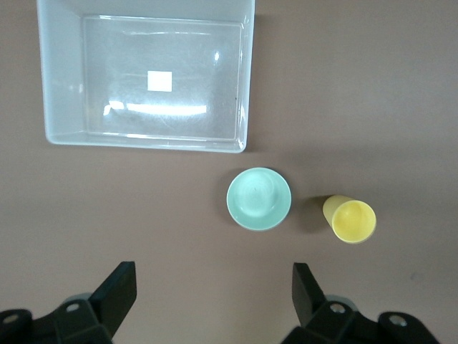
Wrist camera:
How far is the small yellow plastic cup from where the picture was taken? Answer in a sentence. -> Seen from the camera, the small yellow plastic cup lies at a depth of 20.6 in.
Looking at the image, is the small yellow plastic cup situated on the gripper's left or right? Answer in a sentence. -> Aligning the TCP with the small yellow plastic cup requires a shift to the right.
